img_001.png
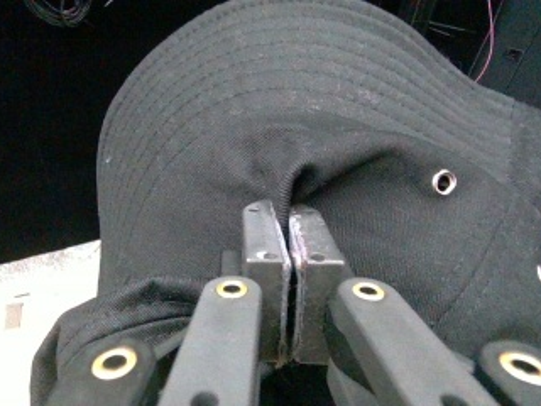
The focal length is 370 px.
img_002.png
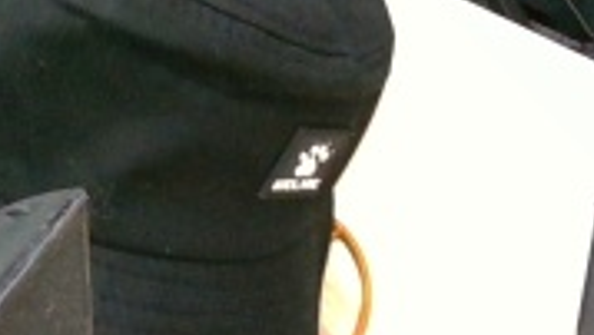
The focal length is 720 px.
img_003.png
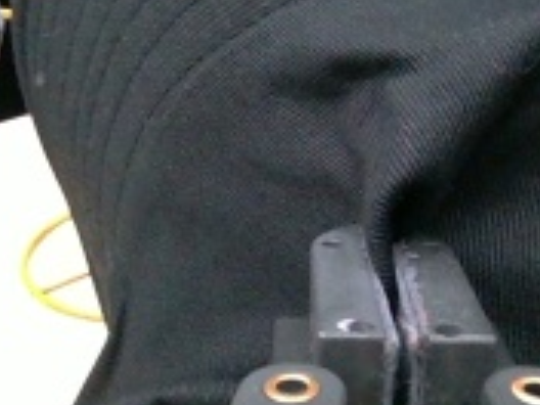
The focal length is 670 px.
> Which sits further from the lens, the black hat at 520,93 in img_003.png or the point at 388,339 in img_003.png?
The black hat at 520,93 in img_003.png
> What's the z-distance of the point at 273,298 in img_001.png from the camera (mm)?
80 mm
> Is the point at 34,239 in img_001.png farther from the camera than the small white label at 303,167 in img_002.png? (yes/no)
Yes
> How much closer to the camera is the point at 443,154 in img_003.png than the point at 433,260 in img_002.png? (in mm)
299 mm
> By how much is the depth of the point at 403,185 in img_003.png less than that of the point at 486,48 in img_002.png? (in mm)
420 mm
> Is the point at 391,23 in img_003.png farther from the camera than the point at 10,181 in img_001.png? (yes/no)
No
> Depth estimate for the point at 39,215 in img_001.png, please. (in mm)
1046 mm
